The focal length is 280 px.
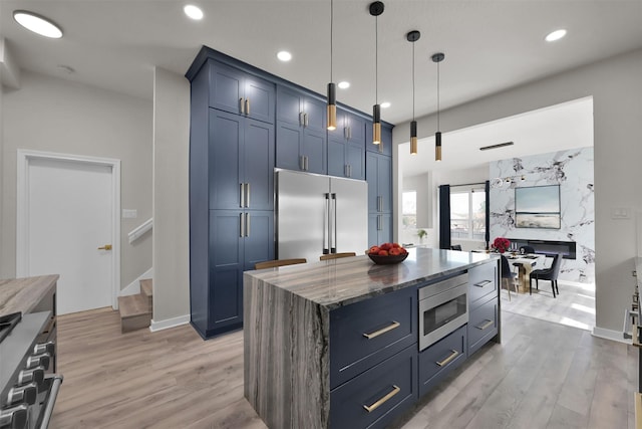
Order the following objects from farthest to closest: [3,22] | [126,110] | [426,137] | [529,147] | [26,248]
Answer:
1. [529,147]
2. [426,137]
3. [126,110]
4. [26,248]
5. [3,22]

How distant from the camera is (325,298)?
48.9 inches

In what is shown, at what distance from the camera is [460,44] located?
8.75 feet

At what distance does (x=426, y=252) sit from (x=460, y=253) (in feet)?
1.06

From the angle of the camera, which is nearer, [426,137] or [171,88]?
[171,88]

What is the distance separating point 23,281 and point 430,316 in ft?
7.43

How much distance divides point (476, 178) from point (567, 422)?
24.2 ft

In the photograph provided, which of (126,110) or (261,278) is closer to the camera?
(261,278)

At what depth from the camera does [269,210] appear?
3.21m

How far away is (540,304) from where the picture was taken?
13.3 ft

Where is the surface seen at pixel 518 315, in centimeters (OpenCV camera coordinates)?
(251, 129, 350)

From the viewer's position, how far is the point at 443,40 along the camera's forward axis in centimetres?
261

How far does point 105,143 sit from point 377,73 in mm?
3554

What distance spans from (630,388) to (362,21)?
11.3ft

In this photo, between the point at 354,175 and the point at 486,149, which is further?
the point at 486,149

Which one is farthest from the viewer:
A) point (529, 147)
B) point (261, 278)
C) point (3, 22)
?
point (529, 147)

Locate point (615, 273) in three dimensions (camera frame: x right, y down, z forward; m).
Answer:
(2.99, 0.60, 2.79)

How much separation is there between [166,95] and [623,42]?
15.2 feet

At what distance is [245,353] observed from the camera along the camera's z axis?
5.92 feet

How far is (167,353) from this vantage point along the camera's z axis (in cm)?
249

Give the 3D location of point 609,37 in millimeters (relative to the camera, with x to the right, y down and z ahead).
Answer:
(2677, -1639, 2555)

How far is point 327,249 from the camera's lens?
12.1 ft

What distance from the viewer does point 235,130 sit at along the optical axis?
2.95 m
